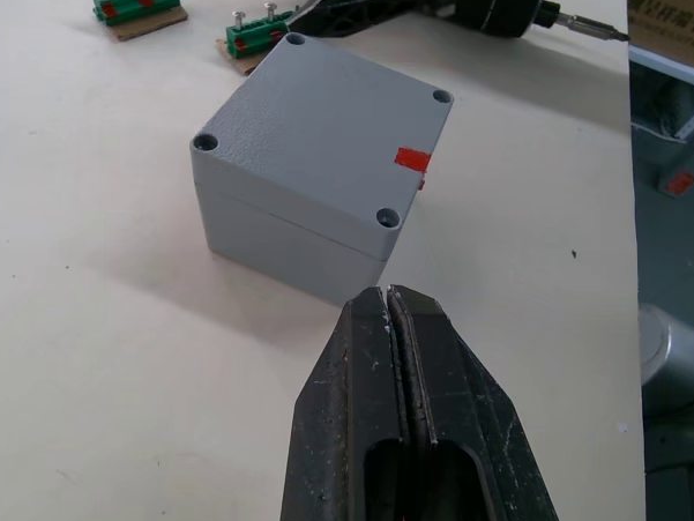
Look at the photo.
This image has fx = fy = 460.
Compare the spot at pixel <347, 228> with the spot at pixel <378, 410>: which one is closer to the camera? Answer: spot at pixel <378, 410>
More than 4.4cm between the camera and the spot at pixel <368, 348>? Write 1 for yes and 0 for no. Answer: 1
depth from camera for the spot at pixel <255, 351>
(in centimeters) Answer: 16.8
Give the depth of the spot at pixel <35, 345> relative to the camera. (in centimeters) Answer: 15.6
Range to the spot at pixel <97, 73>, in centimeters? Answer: 23.0
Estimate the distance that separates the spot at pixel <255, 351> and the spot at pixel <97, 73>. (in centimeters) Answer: 17.2
